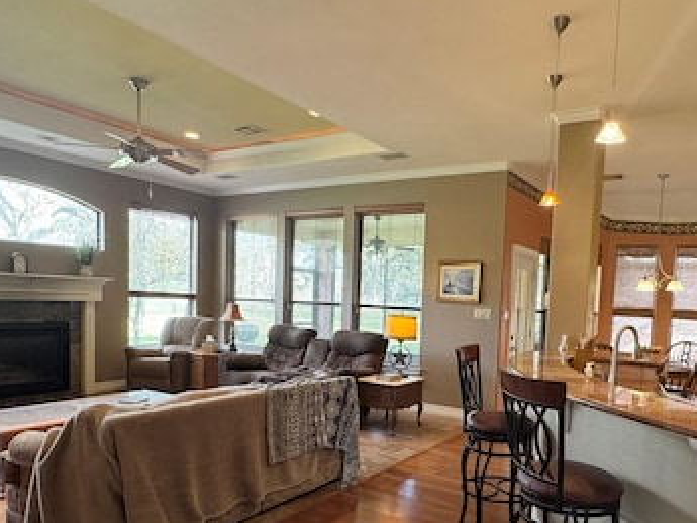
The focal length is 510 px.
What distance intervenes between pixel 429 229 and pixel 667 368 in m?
3.12

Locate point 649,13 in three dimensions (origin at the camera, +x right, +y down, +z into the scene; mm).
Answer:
(1613, -1292, 2734)

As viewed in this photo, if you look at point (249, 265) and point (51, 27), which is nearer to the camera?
point (51, 27)

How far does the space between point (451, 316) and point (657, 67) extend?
3458 mm

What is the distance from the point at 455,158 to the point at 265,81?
258cm

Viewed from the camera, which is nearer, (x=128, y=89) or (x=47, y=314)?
(x=128, y=89)

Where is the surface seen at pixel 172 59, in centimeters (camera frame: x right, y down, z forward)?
(-132, -152, 450)

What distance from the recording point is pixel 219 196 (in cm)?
870

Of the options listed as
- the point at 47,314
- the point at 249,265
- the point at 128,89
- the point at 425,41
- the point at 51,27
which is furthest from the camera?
the point at 249,265

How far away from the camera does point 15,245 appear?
6.61 m

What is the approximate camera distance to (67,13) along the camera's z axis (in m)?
3.95

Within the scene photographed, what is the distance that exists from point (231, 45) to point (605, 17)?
2.23 metres

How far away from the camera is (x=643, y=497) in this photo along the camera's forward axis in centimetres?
186

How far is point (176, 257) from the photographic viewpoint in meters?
8.34

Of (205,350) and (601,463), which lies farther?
(205,350)

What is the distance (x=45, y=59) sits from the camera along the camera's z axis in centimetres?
474

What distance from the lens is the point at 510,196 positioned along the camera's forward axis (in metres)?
5.92

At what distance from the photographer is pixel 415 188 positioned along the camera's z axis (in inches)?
258

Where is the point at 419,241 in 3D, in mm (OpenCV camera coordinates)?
(960, -210, 6616)

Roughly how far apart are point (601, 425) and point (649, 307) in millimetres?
6889

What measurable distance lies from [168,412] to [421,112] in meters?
3.14

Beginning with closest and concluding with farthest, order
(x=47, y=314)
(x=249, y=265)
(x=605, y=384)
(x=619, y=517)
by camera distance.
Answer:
(x=619, y=517)
(x=605, y=384)
(x=47, y=314)
(x=249, y=265)

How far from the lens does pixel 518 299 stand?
20.2 ft
